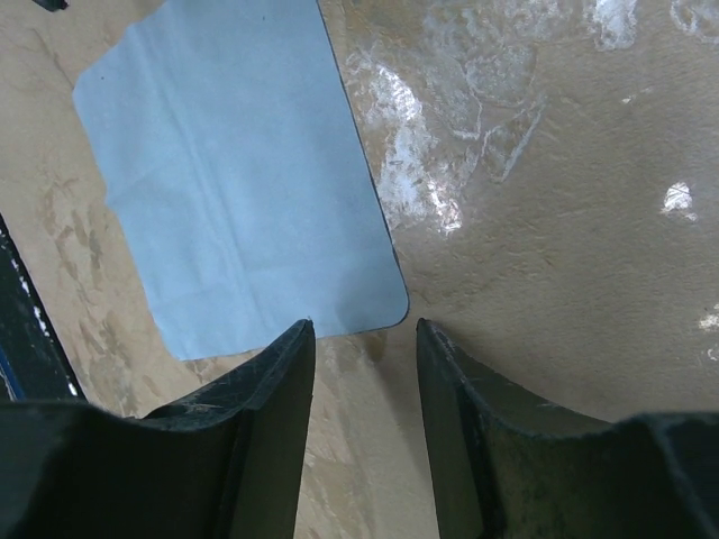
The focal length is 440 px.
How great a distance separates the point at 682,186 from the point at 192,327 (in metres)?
0.193

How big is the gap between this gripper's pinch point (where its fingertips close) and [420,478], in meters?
0.066

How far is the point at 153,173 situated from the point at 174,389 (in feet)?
0.352

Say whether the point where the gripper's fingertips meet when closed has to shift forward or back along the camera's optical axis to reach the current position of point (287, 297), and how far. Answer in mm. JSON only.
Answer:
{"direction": "forward", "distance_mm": 26}

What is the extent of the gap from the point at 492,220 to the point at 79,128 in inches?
7.76

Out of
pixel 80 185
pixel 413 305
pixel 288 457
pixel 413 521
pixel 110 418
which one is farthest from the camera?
pixel 80 185

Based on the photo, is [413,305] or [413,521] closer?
[413,305]

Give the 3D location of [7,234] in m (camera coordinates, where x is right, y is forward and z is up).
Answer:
(-0.213, 0.258, 0.025)

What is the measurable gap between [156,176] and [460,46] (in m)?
0.138

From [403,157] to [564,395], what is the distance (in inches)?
3.54

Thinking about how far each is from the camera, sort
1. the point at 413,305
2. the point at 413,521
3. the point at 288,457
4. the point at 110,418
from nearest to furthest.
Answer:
the point at 110,418, the point at 288,457, the point at 413,305, the point at 413,521

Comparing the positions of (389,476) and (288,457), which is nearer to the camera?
(288,457)

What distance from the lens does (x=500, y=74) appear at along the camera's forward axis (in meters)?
0.123

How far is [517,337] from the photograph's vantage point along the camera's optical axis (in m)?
0.139

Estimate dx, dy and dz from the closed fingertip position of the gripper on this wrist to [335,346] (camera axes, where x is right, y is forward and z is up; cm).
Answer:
(-1.1, 2.2, -0.9)

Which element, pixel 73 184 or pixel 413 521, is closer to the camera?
pixel 413 521

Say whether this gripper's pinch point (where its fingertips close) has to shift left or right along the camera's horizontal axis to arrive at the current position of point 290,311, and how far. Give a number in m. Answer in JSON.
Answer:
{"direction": "left", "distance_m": 0.030}

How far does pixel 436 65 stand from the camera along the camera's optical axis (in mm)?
129

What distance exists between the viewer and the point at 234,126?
16.7cm

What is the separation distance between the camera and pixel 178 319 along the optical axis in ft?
0.683

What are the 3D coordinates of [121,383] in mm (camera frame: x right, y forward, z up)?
(-137, 243, -60)

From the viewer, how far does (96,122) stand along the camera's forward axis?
0.201 m

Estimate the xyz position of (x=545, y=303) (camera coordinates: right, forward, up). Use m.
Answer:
(0.053, 0.132, -0.008)

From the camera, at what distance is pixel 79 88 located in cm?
20.1

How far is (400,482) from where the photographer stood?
0.173 meters

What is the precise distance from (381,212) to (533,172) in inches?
1.94

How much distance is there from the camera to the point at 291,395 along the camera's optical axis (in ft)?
0.335
